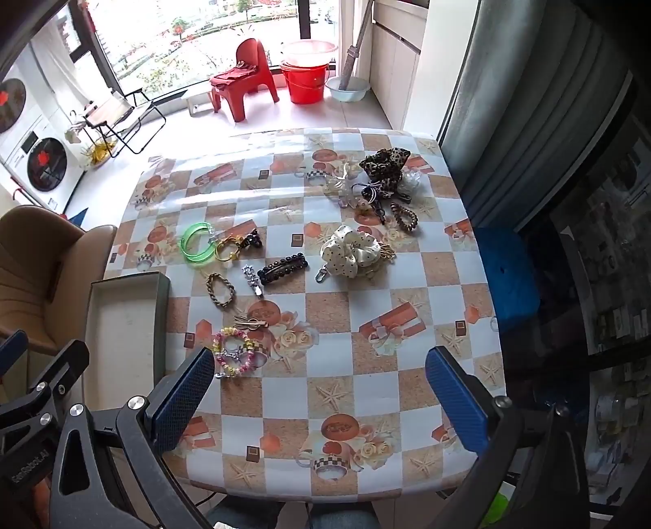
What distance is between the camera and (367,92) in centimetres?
152.8

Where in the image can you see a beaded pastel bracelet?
[235, 353]

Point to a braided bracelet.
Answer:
(221,290)

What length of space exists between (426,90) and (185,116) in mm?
1964

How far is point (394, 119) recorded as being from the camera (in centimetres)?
116.7

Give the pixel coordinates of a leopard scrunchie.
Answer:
(385,163)

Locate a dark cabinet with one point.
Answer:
(590, 244)

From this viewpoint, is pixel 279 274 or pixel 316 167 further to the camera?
pixel 316 167

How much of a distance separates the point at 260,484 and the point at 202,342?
9.54 inches

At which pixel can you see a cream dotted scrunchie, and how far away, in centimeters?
(351, 250), 38.3 centimeters

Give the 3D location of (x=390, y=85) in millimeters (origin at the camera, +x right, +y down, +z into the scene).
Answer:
(410, -1104, 1082)

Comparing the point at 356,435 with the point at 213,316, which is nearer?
the point at 356,435

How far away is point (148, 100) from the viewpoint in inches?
52.88

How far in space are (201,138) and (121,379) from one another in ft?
5.430

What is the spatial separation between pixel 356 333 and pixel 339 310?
0.042 m

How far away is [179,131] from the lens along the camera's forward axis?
1.488 metres

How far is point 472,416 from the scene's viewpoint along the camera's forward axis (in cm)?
6.6

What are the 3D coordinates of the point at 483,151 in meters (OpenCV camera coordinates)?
(0.368, -0.282, 0.417)

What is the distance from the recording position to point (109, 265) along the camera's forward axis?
419mm

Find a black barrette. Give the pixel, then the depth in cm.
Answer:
[283,267], 39.8 cm

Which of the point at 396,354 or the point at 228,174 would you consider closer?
the point at 396,354

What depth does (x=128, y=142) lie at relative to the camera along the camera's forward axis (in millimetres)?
1528

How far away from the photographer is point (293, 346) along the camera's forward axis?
0.355 metres
